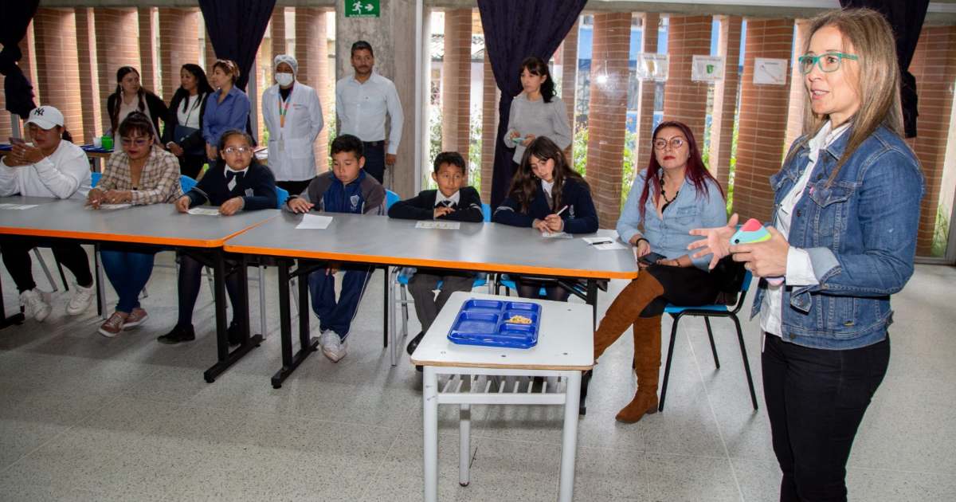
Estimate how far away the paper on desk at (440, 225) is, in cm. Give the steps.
Edges: (415, 224), (460, 225)
True size ≈ 21.4 cm
Size in the image = √((460 - 415)² + (225 - 224)²) = 45 px
Focal length ≈ 740 px
Distance = focal length · true size / size in the image = 740 · 21.4 / 45 = 351.9 cm
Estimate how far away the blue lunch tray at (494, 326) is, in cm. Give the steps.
Edges: (453, 322), (539, 328)
True size ≈ 24.7 cm
Size in the image = √((539 - 453)² + (328 - 322)²) = 86 px
Distance = focal length · true size / size in the image = 740 · 24.7 / 86 = 212.5 cm
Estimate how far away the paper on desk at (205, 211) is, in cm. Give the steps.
Edges: (186, 210), (220, 212)
True size ≈ 16.7 cm
Size in the image = √((220 - 186)² + (212 - 210)²) = 34 px
Distance = focal length · true size / size in the image = 740 · 16.7 / 34 = 363.5 cm
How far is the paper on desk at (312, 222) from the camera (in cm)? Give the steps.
Edges: (296, 228), (333, 218)
True size ≈ 18.4 cm
Size in the image = √((333 - 296)² + (228 - 218)²) = 38 px
Distance = focal length · true size / size in the image = 740 · 18.4 / 38 = 358.3 cm
